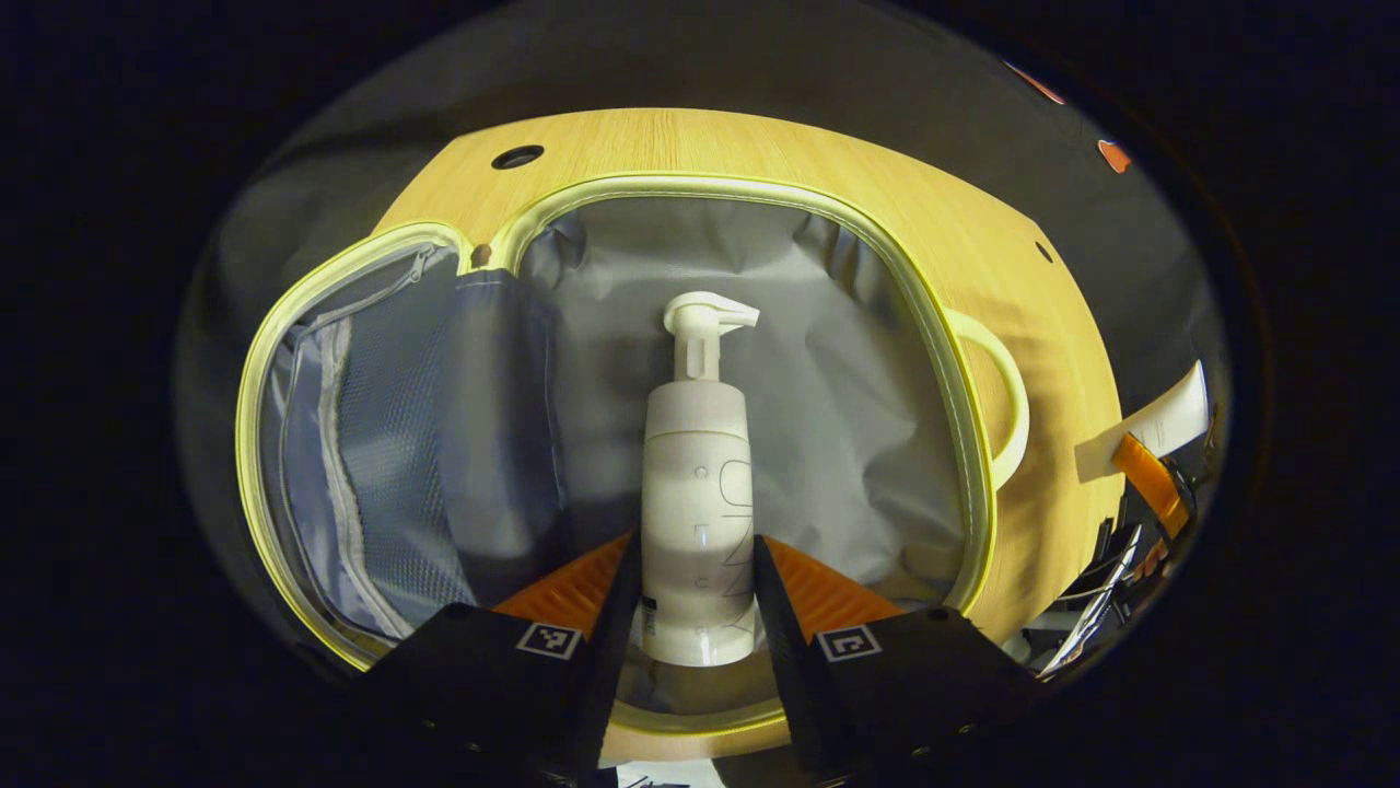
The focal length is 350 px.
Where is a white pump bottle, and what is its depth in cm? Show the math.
Pixel: (697, 472)
Opposite edges: (644, 478), (751, 479)
Apparent span = √((751 - 644)² + (479 - 478)²) = 107 px
True span ≈ 4.2 cm
Distance = focal length · true span / apparent span = 350 · 4.2 / 107 = 13.7 cm
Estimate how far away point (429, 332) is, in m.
0.140
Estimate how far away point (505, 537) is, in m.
0.103
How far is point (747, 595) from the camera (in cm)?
11.5
